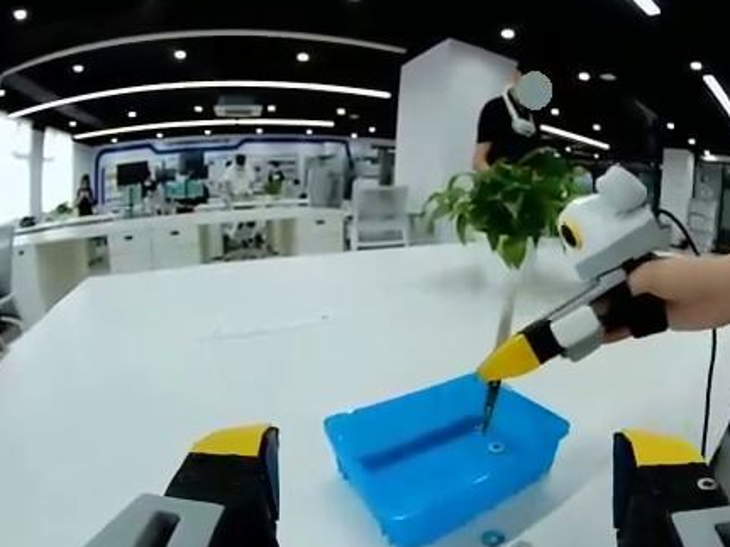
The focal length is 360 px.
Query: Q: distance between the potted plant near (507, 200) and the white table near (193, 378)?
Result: roughly 0.64 m
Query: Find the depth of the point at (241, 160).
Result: roughly 5.03 m
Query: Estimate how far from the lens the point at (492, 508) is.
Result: roughly 0.22 m
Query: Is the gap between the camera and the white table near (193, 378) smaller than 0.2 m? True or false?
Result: false
